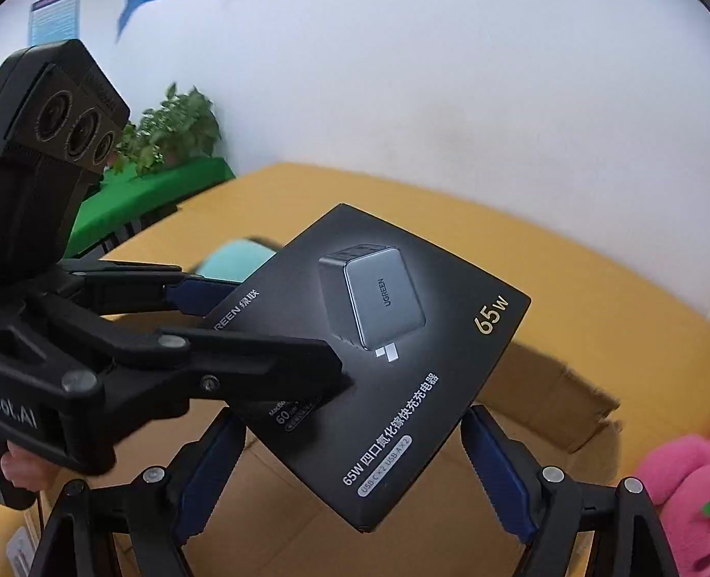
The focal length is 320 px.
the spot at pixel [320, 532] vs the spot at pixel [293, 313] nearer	The spot at pixel [293, 313].
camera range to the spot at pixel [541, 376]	8.4 inches.
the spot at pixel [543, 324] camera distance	14.1 inches.
